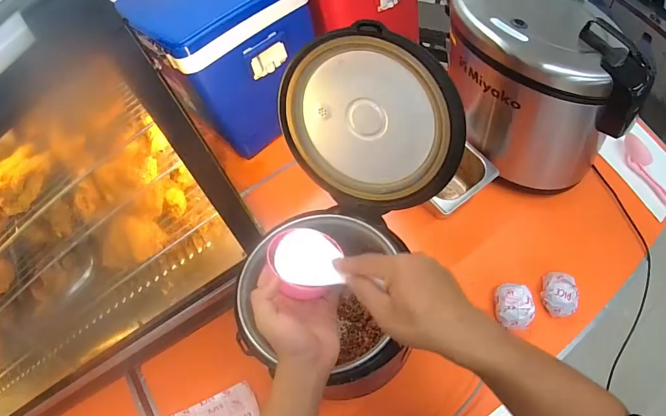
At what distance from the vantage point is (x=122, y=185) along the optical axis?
1.851 feet

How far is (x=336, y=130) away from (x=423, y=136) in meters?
0.13

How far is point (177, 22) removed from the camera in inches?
27.23

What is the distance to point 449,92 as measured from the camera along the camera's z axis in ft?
1.52

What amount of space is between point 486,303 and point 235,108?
2.268 ft

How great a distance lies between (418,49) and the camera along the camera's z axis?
45.2 cm

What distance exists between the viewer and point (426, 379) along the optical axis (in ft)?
2.09

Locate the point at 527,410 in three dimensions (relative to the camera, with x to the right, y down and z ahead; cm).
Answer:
(19.5, 17.5, 30.2)

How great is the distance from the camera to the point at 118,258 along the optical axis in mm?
629

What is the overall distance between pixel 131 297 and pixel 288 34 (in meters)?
0.61

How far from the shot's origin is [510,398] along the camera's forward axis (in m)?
0.31

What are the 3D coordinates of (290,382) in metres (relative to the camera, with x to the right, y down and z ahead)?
(-0.040, 0.179, 0.377)

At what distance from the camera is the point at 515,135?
0.73m

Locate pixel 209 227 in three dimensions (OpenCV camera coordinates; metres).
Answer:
(-0.232, 0.034, 0.718)

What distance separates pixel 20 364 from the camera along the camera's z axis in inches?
23.30
